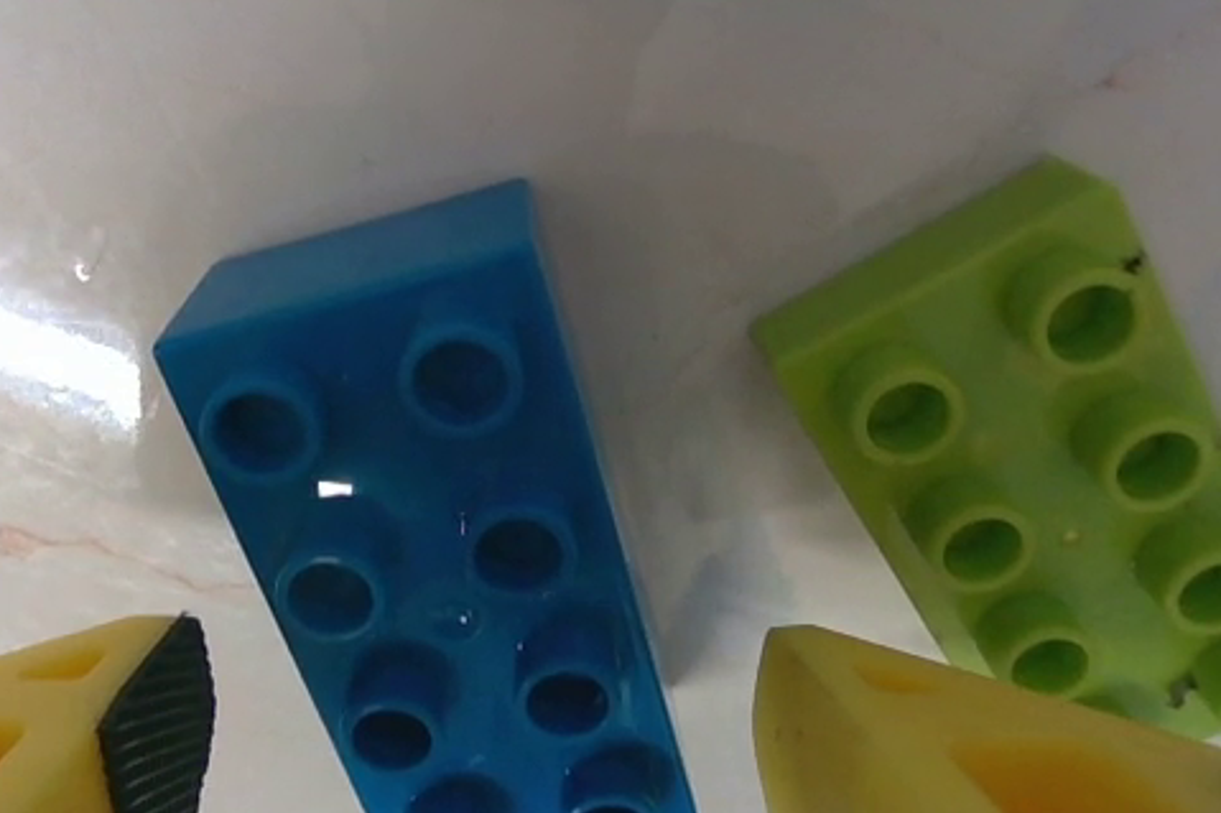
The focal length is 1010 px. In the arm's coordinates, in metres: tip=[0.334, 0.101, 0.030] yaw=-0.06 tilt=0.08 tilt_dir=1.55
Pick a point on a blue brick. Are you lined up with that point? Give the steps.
Blue brick: at (434, 602)
Spot straight below the gripper: (481, 666)
Error right in the image: about -0.004 m
Error up in the image: about 0.011 m
Image right, in the arm's axes = (cos(yaw), sin(yaw)) = (cos(-0.06), sin(-0.06)) = (0.998, -0.060)
Image up, in the arm's axes = (-sin(yaw), cos(yaw)) = (0.060, 0.998)
Move = error right * image right + error up * image up = -0.004 * (0.998, -0.060) + 0.011 * (0.060, 0.998) = (-0.003, 0.011) m
New position = tip + move = (0.334, 0.101) + (-0.003, 0.011) = (0.331, 0.112) m
Length of the move = sqrt((-0.003)^2 + 0.011^2) = 0.011 m
Lined up (within 0.02 m)? 0.011 < 0.02, so yes
